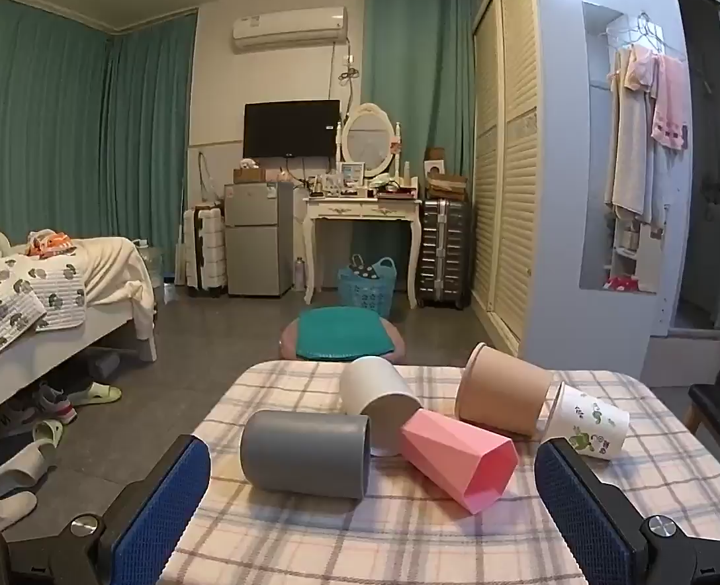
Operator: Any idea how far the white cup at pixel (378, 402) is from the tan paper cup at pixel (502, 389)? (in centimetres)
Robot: approx. 13.1 cm
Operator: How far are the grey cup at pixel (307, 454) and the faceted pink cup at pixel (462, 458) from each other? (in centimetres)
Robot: approx. 12.2 cm
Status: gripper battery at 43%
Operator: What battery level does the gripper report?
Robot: 43%
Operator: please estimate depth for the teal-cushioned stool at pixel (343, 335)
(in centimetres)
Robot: approx. 83.4 cm
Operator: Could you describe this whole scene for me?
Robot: This is a lived-in bedroom with teal curtains, a bed on the left, a small fridge and a white vanity with an oval mirror by the far wall. In the foreground, several cups rest on a cloth-covered table between two blue gripper jaws. Suitcases, shoes and hanging clothes are also around the room.
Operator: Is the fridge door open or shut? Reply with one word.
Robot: Shut
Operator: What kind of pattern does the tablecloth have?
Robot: A plaid check
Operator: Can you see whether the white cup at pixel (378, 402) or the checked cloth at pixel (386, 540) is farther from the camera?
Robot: the white cup
